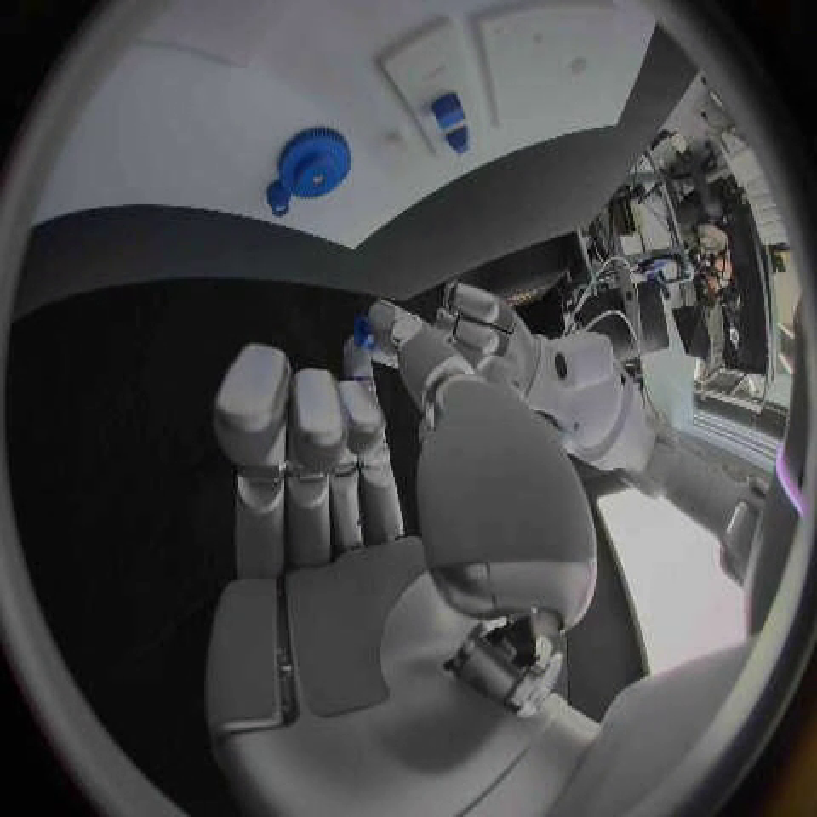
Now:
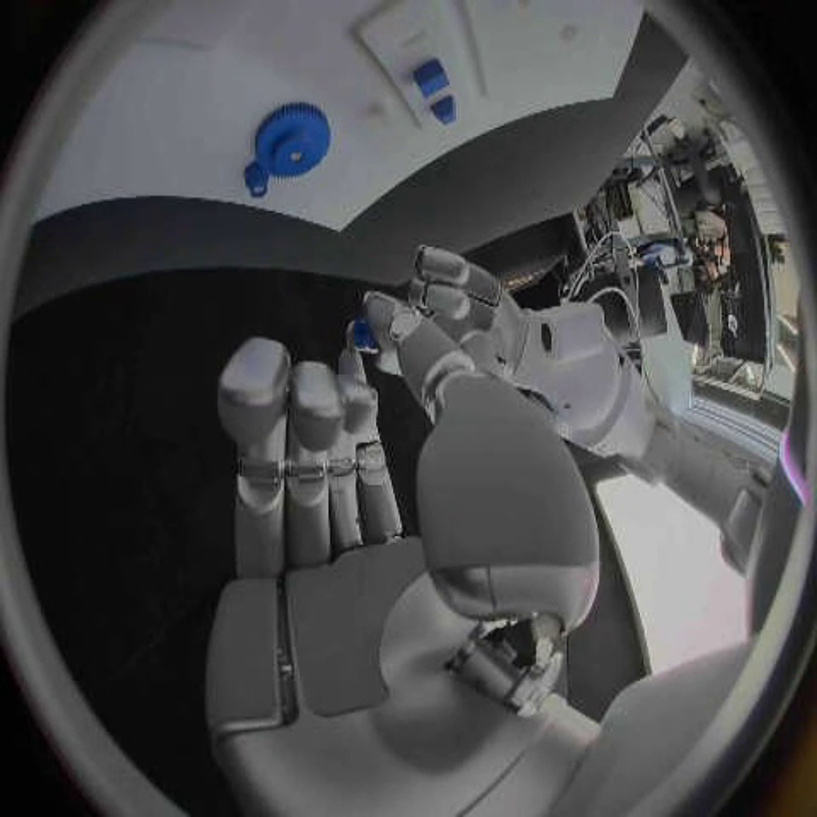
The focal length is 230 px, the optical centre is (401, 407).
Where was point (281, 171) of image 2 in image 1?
[303, 192]
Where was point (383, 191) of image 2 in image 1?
[397, 213]
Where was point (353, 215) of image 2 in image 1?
[366, 234]
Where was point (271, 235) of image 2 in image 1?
[288, 251]
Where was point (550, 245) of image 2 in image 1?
[553, 262]
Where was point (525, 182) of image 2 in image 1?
[530, 204]
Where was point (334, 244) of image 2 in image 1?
[347, 260]
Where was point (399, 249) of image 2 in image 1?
[408, 266]
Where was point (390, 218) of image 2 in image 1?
[401, 238]
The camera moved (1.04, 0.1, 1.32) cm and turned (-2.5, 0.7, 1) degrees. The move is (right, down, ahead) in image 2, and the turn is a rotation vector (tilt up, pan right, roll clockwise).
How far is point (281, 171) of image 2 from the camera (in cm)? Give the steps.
In image 1: (303, 192)
Lens distortion: too large to triangulate
Depth ≈ 13.7 cm
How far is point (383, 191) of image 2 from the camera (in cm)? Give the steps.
In image 1: (397, 213)
Lens distortion: too large to triangulate
Depth ≈ 25.6 cm
